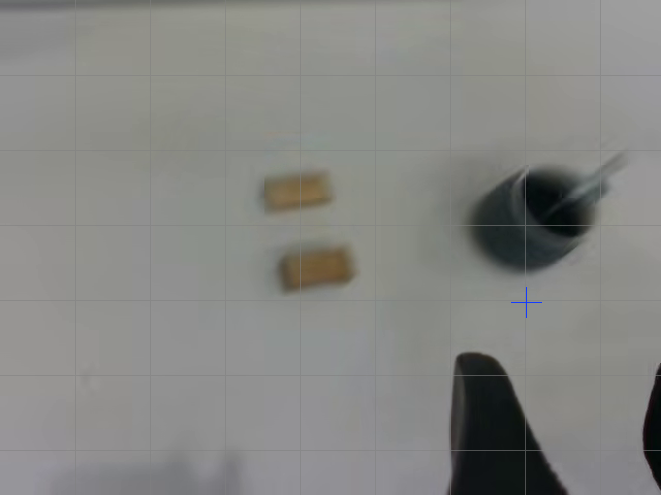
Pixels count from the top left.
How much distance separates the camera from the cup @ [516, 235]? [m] 0.589
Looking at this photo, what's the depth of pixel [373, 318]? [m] 0.588
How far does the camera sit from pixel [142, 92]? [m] 0.623
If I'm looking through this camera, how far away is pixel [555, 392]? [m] 0.596
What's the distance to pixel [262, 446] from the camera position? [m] 0.530
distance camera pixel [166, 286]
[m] 0.562
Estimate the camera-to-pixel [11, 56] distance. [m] 0.609
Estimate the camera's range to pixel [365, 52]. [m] 0.693
